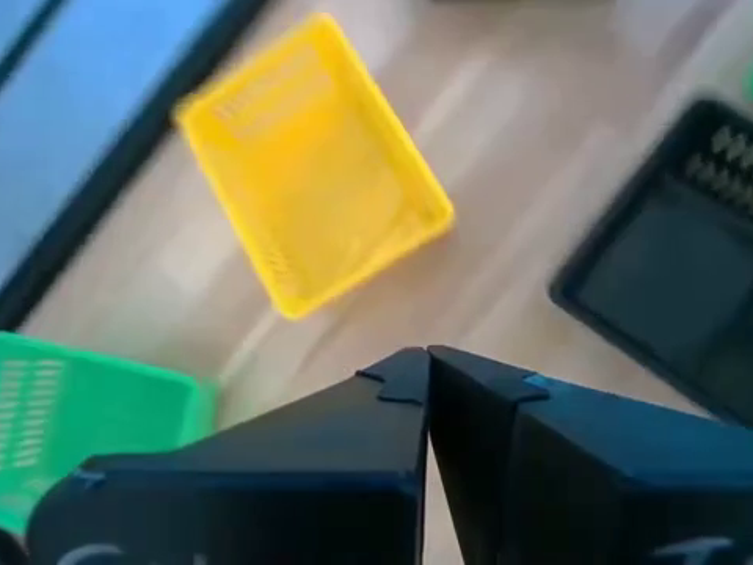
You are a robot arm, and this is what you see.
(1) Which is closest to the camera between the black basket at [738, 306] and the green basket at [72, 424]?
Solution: The black basket.
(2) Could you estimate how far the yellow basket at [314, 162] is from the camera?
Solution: It's roughly 35.3 centimeters from the lens.
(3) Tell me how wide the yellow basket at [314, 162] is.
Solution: My estimate is 11.6 centimeters.
